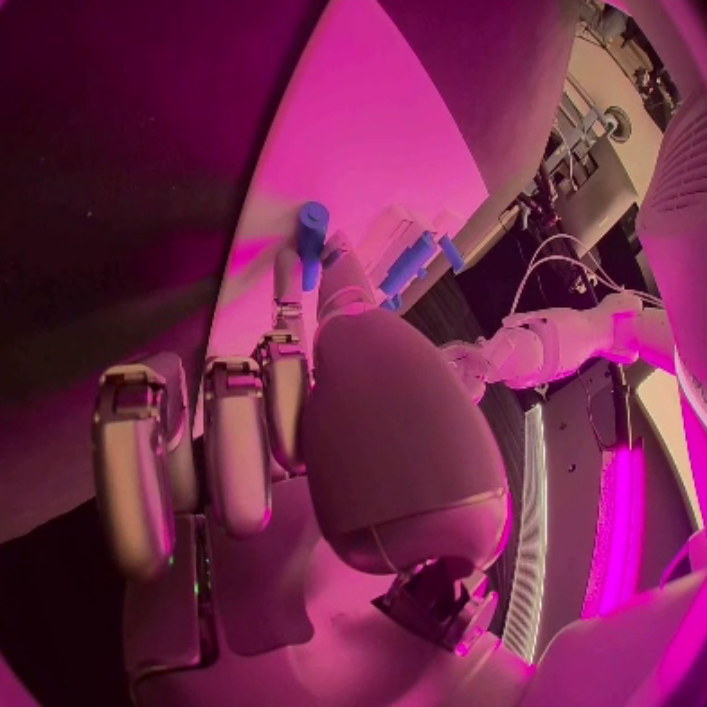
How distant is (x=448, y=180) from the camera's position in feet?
0.609

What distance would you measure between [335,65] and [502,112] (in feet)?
0.608

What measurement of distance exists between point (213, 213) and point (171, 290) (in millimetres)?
37

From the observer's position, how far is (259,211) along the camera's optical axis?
0.089 metres

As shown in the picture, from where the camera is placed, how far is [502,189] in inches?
14.77

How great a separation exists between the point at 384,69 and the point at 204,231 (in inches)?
3.46

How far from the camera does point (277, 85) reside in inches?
2.11

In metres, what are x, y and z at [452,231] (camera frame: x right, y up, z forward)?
(0.144, 0.137, 0.316)

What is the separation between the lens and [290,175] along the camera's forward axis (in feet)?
0.279

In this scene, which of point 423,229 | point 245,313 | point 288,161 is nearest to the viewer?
point 288,161

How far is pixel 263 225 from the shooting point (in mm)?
97

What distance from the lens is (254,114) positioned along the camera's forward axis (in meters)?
0.057

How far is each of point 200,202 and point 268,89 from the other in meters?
0.039

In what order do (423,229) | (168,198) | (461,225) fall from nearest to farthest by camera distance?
(168,198), (423,229), (461,225)

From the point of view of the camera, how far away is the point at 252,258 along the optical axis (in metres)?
0.109

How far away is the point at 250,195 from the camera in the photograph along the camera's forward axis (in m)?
0.080

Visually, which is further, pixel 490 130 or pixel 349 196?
pixel 490 130

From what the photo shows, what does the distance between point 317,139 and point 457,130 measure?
0.379ft

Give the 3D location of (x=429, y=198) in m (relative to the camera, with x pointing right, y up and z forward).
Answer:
(0.067, 0.105, 0.188)

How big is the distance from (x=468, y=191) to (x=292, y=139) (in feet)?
0.815

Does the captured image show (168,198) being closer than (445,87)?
Yes

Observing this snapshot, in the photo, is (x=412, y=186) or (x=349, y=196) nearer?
(x=349, y=196)

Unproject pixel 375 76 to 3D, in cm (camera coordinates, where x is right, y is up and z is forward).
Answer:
(1.1, 8.4, 6.9)
